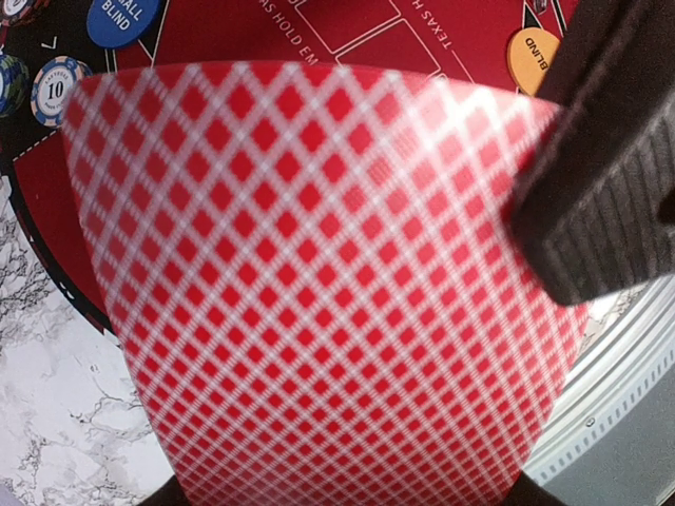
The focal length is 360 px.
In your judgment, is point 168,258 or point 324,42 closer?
point 168,258

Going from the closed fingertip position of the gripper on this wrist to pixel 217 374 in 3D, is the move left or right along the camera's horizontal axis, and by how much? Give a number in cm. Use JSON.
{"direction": "left", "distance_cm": 1.8}

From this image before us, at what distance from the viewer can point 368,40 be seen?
0.531 feet

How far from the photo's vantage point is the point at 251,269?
39mm

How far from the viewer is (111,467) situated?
22.3 centimetres

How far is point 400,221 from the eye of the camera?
0.122 ft

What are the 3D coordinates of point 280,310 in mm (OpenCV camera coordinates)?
(-7, 6, 41)

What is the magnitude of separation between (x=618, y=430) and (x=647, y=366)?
0.259 feet

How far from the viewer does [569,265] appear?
0.030 m

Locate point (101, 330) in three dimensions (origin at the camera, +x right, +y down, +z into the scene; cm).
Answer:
(-15.5, 4.5, 18.9)

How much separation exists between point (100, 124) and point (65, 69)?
181 mm

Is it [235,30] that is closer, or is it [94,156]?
[94,156]

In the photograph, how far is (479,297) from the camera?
40 millimetres

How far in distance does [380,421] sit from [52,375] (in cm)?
27.9

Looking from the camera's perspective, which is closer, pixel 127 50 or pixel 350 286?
pixel 350 286

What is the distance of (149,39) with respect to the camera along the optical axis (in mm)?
150

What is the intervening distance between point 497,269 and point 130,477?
329mm

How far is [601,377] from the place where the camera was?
0.241m

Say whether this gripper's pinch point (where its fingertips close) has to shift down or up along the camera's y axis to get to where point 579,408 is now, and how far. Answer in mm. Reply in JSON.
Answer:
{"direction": "down", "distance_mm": 77}

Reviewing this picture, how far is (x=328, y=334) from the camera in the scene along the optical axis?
0.042 m

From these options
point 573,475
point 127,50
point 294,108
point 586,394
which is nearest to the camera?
point 294,108

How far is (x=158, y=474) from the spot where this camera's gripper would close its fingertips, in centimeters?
23.5

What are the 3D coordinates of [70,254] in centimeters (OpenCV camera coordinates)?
(-16.9, -0.3, 17.6)

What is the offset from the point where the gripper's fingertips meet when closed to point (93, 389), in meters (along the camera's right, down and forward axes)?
(-0.182, 0.040, 0.109)

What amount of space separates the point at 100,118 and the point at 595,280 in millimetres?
58

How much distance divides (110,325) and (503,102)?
23.4 cm

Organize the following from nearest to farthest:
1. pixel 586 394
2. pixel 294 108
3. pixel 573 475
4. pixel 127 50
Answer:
pixel 294 108
pixel 127 50
pixel 586 394
pixel 573 475
